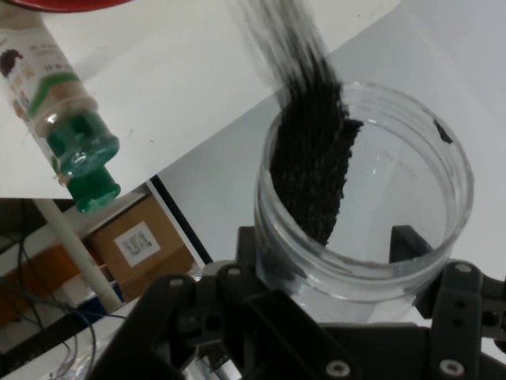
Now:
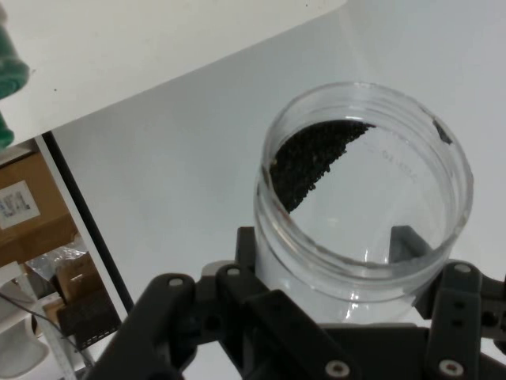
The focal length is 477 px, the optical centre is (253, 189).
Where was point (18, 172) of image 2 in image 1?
[137, 214]
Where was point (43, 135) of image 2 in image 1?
[151, 180]
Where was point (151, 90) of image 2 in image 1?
[236, 122]
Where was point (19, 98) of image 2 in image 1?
[124, 154]
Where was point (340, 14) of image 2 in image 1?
[404, 10]
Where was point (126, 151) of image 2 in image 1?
[223, 180]
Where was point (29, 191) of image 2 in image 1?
[149, 229]
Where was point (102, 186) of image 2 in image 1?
[207, 215]
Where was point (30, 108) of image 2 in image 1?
[135, 160]
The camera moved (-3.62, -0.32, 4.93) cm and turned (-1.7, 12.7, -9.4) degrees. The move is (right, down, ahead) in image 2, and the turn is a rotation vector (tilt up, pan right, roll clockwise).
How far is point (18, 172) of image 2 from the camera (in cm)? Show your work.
Match in image 1: (137, 214)
Lens distortion: small
With the camera's turn undone = (137, 214) rotated by (1.7, -12.7, 9.4) degrees = (15, 171)
Shift in x = 15 - 18 = -3 px, too small to triangulate
Estimated depth ~ 121.0 cm
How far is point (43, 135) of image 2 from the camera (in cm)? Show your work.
Match in image 1: (151, 180)
Lens distortion: small
With the camera's turn undone = (151, 180) rotated by (1.7, -12.7, 9.4) degrees = (38, 138)
Shift in x = 38 - 43 = -5 px, too small to triangulate
Estimated depth ~ 87.9 cm
